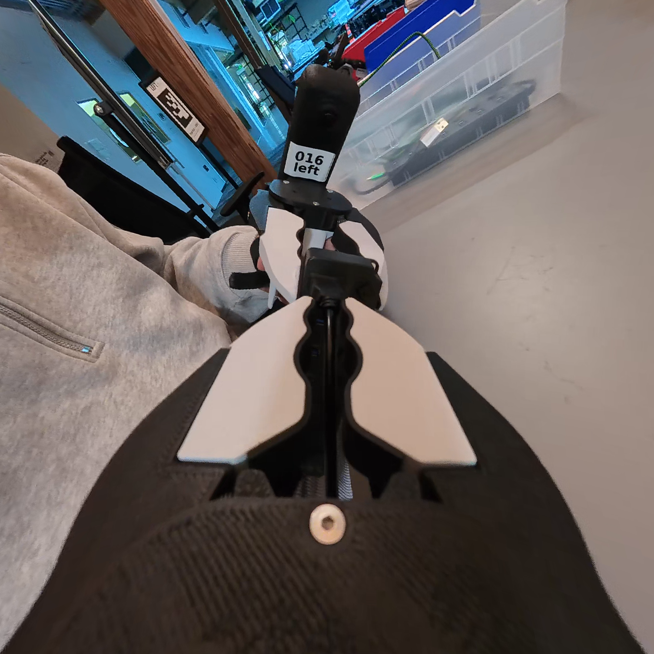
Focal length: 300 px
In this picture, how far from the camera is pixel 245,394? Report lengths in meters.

0.080m.

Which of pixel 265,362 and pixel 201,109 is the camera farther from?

Pixel 201,109.

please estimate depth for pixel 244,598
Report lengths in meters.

0.044m.

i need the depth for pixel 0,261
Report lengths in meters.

0.216m.

